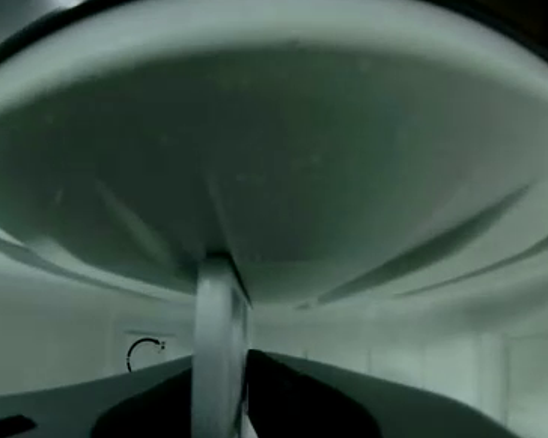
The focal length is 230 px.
[request] How far does the camera sit from point (x=360, y=368)? Answer in mm.
[reply] 191 millimeters
[request] Depth to point (x=390, y=366), please. Answer in mm.
[reply] 191 millimeters
[request] Based on this photo, what's the distance between point (x=390, y=366) and point (x=289, y=351)? Answer in mm.
[reply] 104 millimeters
